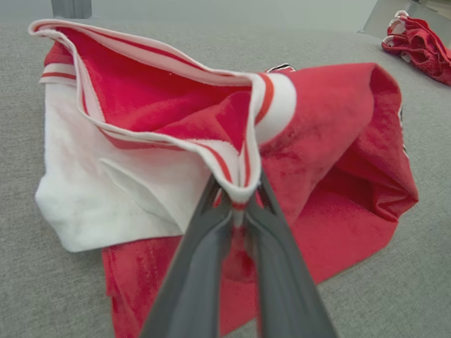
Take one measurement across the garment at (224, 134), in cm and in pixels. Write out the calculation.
True size: about 15.0 cm
Edges: (110, 179), (385, 71)
Size in the image = sqrt((385 - 110)^2 + (179 - 71)^2) = 295 px
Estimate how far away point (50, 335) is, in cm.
12.0
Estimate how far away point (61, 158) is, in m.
0.145
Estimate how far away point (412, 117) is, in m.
0.336
